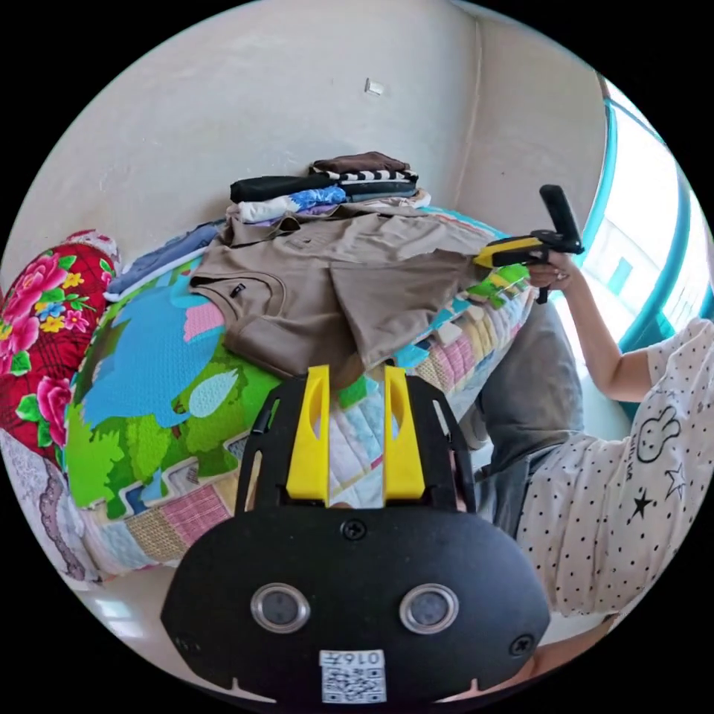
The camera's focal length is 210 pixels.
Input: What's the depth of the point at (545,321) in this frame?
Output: 38.0 cm
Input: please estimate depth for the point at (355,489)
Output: 23.8 cm
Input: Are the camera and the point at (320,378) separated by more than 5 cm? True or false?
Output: True
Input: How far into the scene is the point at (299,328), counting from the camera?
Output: 22.1 cm
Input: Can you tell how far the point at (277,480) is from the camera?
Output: 6.2 cm
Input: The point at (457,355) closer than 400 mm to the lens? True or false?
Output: True
